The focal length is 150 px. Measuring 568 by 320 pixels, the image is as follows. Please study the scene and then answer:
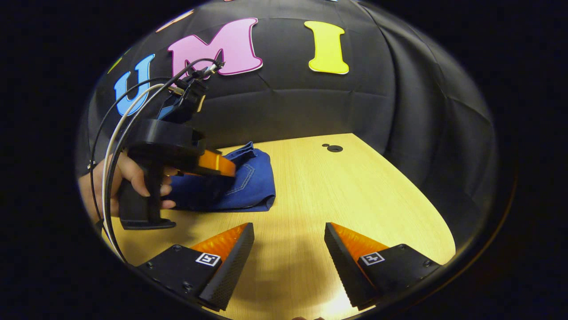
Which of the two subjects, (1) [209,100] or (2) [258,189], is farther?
(1) [209,100]

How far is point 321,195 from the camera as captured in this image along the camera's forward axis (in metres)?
0.283

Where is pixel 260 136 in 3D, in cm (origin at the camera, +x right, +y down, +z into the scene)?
(-9.8, -12.4, 55.3)

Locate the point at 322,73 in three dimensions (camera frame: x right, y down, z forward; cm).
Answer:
(13.2, -35.5, 38.7)

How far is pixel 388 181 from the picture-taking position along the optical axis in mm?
277

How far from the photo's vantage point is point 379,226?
0.602 ft

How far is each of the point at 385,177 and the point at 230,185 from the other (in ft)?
1.208

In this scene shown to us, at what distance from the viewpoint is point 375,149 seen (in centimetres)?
61.2

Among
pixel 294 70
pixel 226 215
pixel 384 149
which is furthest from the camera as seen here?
pixel 384 149

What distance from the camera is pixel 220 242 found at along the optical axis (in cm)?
9.2

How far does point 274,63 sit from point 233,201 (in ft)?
1.544

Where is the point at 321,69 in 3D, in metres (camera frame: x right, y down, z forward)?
(0.125, -0.368, 0.376)

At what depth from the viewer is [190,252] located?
60 mm

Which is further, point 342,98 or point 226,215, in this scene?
point 342,98

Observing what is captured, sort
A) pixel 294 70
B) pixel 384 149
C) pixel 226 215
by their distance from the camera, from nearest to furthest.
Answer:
pixel 226 215, pixel 294 70, pixel 384 149

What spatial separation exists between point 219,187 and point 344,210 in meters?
0.260

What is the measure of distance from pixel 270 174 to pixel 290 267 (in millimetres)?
214

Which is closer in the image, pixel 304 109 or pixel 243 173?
pixel 243 173

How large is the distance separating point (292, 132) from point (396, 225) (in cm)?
49.0

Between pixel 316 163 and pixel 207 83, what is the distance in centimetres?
47.9

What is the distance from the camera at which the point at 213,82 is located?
0.369 m

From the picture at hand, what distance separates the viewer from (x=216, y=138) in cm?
53.7

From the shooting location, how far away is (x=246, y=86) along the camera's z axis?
0.402 metres
